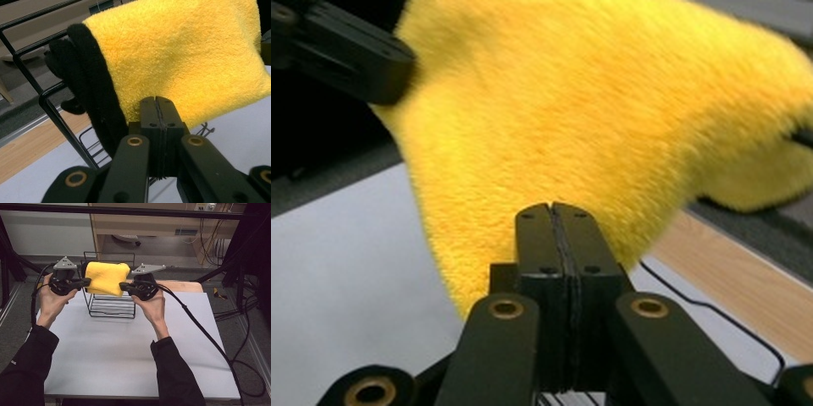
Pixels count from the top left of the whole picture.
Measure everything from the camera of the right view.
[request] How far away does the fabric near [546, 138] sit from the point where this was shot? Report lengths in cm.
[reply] In camera coordinates, the fabric near [546, 138] has a depth of 13.9 cm.
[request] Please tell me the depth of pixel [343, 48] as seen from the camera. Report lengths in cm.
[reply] Looking through the camera, pixel [343, 48] is about 15.8 cm away.
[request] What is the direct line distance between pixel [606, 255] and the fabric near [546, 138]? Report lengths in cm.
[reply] Pixel [606, 255] and the fabric near [546, 138] are 6.4 cm apart.
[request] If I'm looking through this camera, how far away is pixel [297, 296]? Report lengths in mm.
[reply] Measured from the camera, pixel [297, 296] is 378 mm away.
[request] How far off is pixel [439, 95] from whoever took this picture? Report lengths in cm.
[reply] In this image, the depth of pixel [439, 95] is roughly 17.0 cm.
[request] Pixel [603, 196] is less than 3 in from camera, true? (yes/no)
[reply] No.
